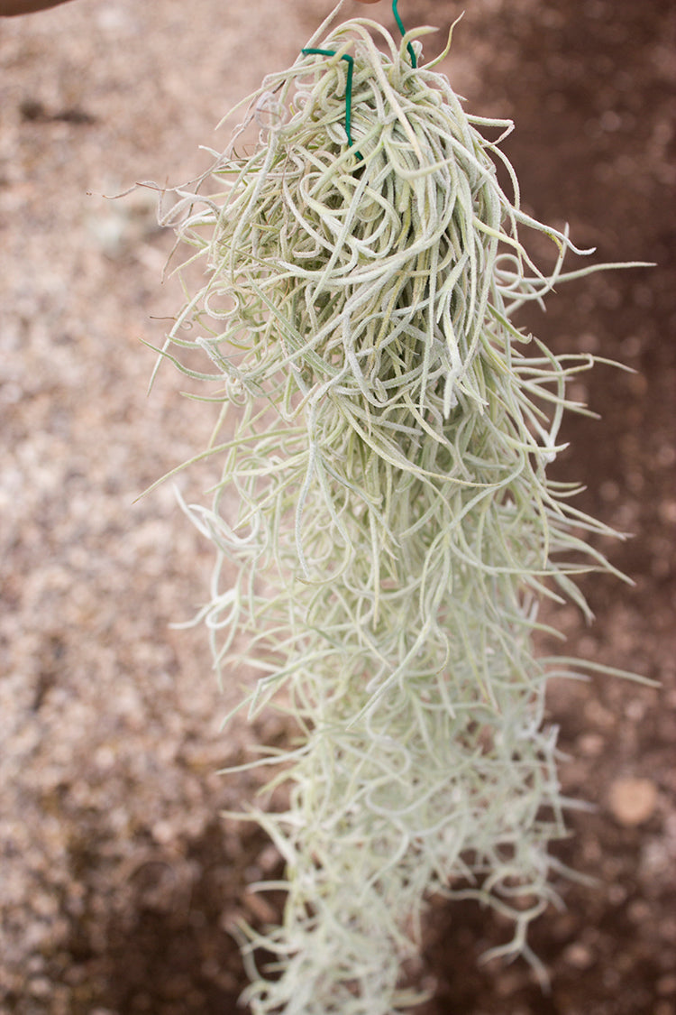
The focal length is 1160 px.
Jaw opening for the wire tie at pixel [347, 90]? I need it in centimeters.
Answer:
Approx. 0.2 centimetres.
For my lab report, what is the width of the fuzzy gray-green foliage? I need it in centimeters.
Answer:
Approx. 15.5 centimetres.
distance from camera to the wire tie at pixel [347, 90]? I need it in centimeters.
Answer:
Approx. 36.0 centimetres.
